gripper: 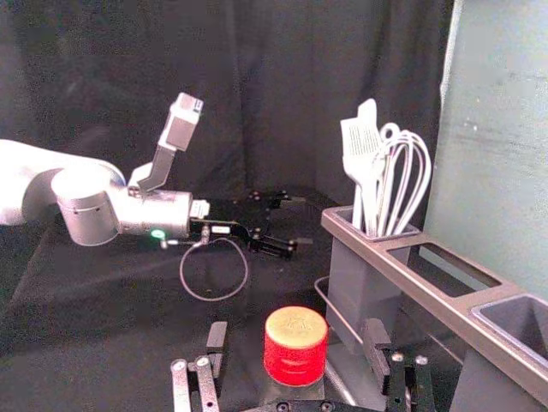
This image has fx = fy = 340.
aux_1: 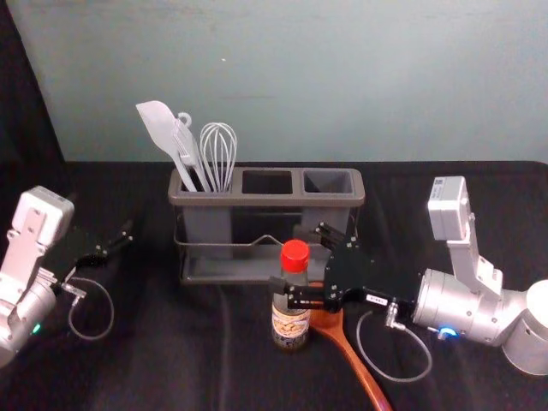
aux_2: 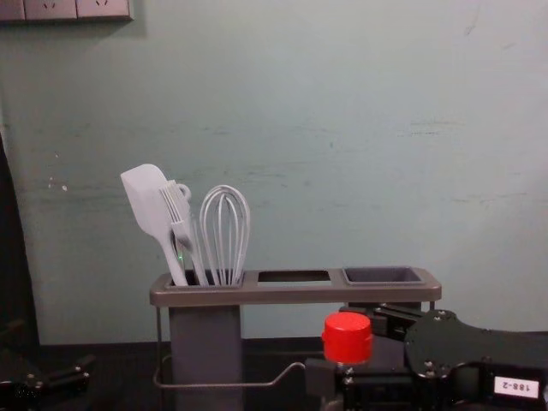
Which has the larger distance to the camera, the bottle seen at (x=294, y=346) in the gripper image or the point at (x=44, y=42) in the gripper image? point at (x=44, y=42) in the gripper image
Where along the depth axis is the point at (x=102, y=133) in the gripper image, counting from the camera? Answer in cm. 74.4
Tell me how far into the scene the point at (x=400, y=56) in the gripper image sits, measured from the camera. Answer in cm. 81.7
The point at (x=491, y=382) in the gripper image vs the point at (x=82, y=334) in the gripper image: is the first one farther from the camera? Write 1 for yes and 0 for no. 0
